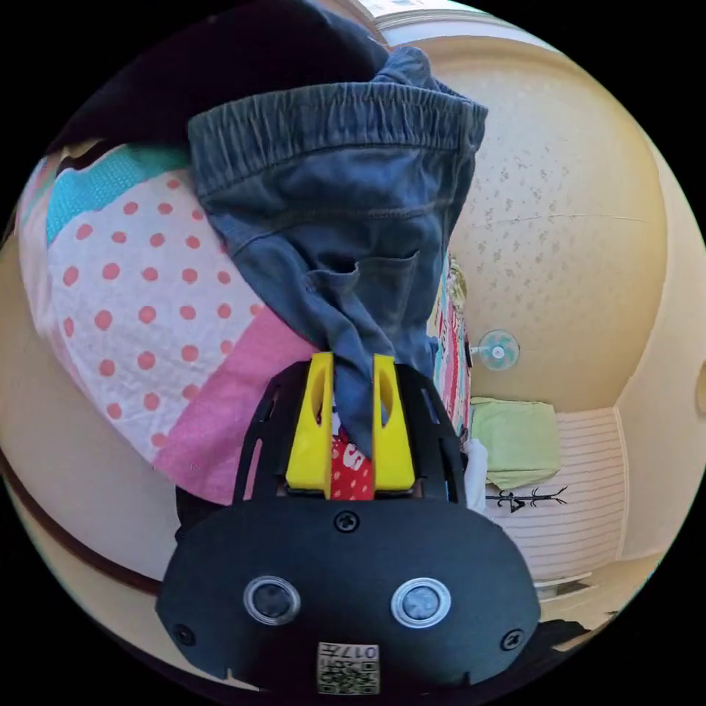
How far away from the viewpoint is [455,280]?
4.103 ft

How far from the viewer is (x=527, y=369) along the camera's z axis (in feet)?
6.016

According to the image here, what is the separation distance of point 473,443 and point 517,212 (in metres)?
1.529

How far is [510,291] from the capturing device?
139.4 centimetres

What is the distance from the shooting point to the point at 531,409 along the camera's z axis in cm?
199.5

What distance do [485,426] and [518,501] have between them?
1025mm

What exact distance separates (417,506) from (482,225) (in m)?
1.727

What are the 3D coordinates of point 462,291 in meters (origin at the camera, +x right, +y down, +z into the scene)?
(0.741, -0.480, 1.295)

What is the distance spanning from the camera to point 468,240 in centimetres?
125.4

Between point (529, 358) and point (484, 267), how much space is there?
45.13 inches

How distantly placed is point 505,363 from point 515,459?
4.004 feet

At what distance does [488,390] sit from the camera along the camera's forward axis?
2.240 meters

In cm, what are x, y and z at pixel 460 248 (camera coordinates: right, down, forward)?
(78.5, -84.5, 132.0)

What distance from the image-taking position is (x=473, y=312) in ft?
5.431

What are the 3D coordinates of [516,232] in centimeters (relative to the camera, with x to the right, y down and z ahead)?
(116.0, -92.1, 106.0)

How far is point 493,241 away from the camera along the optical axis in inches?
46.65

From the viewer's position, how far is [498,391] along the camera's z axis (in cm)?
220.4
